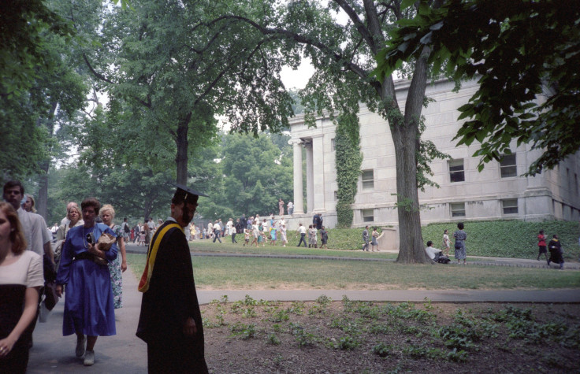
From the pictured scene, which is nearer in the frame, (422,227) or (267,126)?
(267,126)

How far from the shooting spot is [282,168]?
6756cm

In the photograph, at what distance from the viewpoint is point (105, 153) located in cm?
2811

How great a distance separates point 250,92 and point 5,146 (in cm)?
1099

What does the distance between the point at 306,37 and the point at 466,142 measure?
15165 millimetres

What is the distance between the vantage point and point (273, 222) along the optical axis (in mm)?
35562

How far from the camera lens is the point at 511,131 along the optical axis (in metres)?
5.27

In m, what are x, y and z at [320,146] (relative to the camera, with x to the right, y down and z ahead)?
(2.73, -3.62, 41.72)

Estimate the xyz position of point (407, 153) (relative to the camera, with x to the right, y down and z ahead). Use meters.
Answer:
(4.47, -1.26, 17.72)

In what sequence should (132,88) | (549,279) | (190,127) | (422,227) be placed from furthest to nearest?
(422,227)
(190,127)
(132,88)
(549,279)

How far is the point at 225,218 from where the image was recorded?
210 feet

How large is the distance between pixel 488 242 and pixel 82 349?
1091 inches

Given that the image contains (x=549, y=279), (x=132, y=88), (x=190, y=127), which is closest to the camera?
(x=549, y=279)

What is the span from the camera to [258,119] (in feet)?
78.2

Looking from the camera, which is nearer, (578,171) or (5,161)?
(5,161)

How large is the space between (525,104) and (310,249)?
23664mm

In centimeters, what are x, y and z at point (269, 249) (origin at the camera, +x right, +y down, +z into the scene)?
(-131, 397, 2917)

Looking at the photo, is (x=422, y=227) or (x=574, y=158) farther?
(x=574, y=158)

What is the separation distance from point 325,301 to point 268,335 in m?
2.41

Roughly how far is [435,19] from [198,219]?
254 feet

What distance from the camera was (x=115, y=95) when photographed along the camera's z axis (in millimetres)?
22703

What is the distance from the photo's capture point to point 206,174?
47.0m

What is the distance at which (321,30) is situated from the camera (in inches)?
760
